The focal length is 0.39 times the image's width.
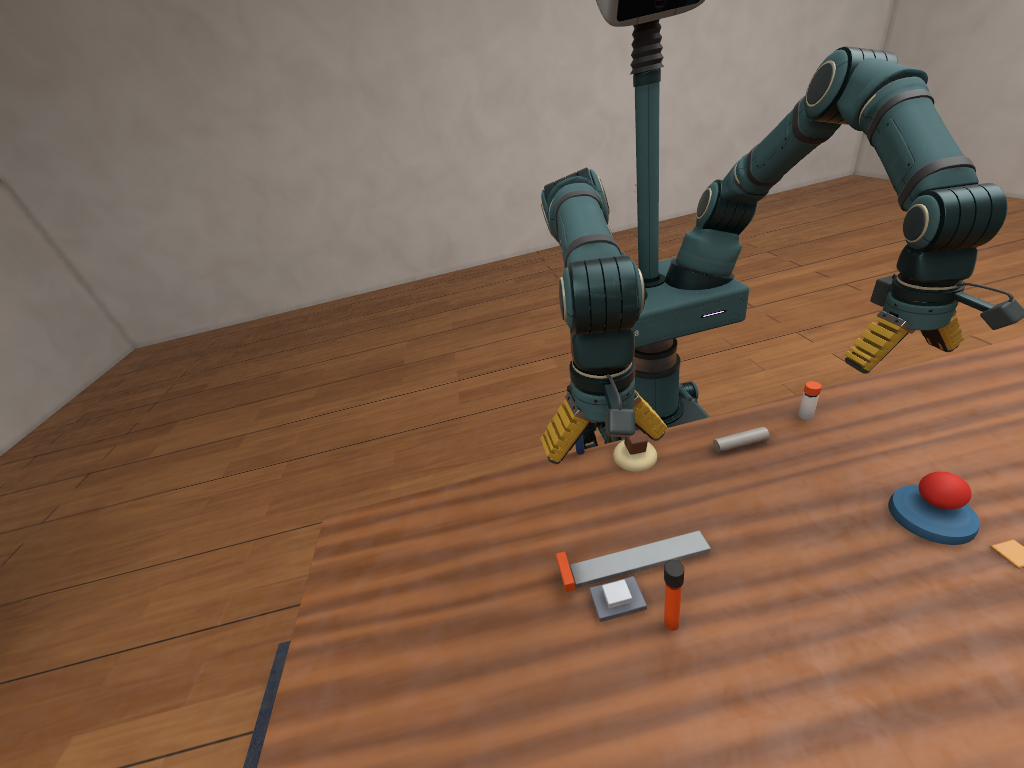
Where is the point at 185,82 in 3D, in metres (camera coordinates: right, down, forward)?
(-2.626, -2.425, 3.390)

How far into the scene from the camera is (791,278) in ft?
9.798

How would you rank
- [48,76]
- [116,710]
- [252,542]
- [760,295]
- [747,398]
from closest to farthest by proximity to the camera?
[116,710], [252,542], [747,398], [760,295], [48,76]

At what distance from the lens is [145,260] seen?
4.022 metres

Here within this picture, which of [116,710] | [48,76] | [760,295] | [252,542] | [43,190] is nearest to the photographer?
[116,710]

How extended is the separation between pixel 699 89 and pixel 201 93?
4.369 m

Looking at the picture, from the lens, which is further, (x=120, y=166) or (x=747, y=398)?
(x=120, y=166)

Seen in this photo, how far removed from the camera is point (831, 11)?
383.3cm

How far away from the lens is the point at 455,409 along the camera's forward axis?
2.459 m

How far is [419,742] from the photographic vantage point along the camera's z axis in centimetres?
53.6

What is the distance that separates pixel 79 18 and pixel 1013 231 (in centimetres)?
688.0

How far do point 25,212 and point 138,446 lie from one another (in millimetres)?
2729

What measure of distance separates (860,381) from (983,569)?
1.446 feet

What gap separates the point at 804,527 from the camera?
671mm

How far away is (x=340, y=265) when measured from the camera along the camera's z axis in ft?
14.206

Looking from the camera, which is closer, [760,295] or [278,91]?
[760,295]

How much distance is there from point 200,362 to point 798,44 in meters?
6.229

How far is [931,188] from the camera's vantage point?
502 millimetres

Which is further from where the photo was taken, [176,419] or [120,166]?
[120,166]

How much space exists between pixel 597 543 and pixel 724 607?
201 millimetres

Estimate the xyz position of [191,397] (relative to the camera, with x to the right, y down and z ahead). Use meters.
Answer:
(-2.467, 0.104, 3.245)

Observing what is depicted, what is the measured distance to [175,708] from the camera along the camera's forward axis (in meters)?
1.384

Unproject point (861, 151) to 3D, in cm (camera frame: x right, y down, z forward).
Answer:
(374.7, -249.3, 452.0)
